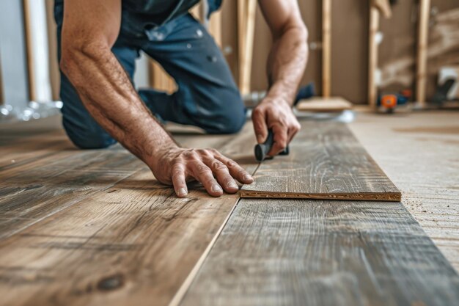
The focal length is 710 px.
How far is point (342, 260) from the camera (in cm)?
87.9
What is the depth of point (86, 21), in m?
1.22
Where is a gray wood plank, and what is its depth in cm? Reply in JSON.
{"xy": [323, 168], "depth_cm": 131.8}
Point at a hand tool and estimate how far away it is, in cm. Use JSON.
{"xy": [267, 147], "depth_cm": 136.0}
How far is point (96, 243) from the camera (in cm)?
92.8
